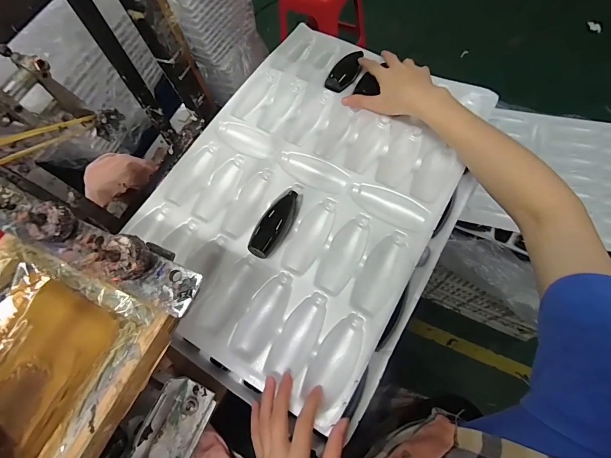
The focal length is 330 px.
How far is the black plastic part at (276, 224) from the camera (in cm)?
42.5
